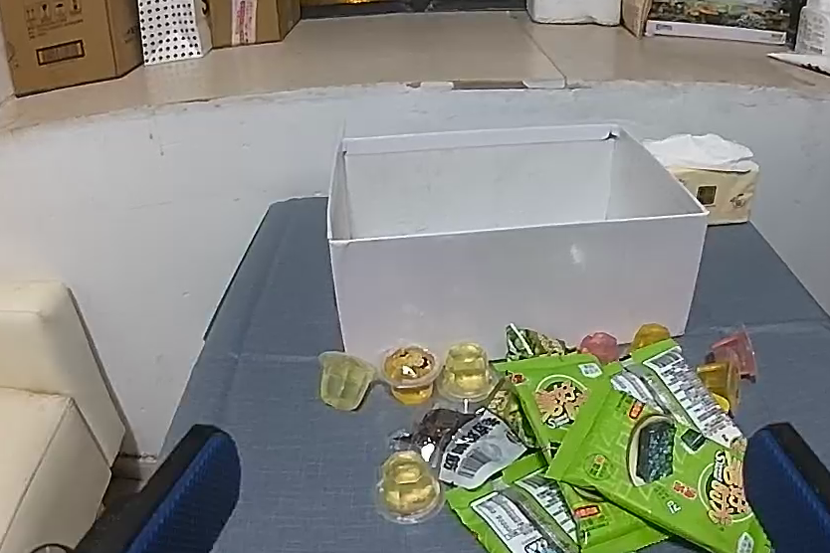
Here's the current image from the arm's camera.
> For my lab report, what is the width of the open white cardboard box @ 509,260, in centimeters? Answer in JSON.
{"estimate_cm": 28.2}
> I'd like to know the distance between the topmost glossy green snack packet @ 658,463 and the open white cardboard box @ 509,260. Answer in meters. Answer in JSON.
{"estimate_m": 0.178}
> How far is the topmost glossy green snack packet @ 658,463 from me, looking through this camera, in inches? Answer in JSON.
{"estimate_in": 13.5}
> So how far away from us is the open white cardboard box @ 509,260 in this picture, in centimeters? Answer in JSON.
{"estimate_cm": 44.0}
